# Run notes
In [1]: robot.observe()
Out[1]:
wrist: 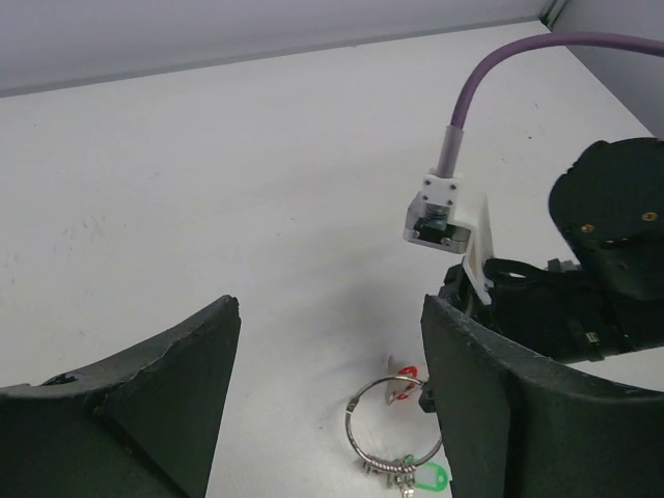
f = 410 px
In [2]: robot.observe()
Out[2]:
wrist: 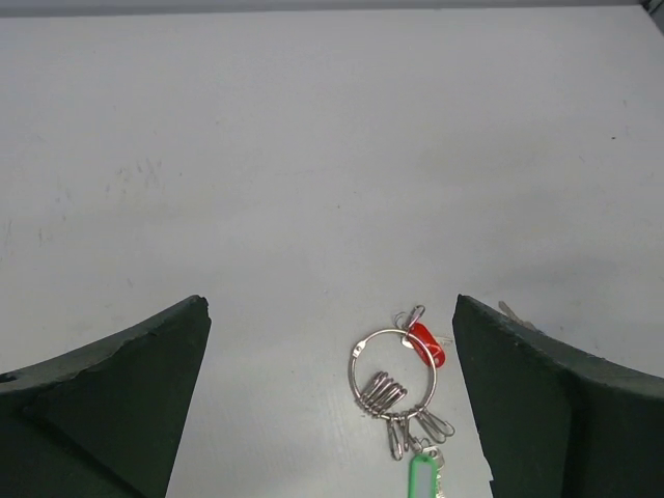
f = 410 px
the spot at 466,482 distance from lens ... 35.9 centimetres.
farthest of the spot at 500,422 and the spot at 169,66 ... The spot at 169,66.
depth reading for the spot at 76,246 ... 38.1 centimetres.
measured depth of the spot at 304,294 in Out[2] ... 40.0 centimetres.
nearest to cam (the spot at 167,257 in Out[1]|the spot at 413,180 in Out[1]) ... The spot at 167,257 in Out[1].
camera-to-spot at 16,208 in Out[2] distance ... 38.5 centimetres.
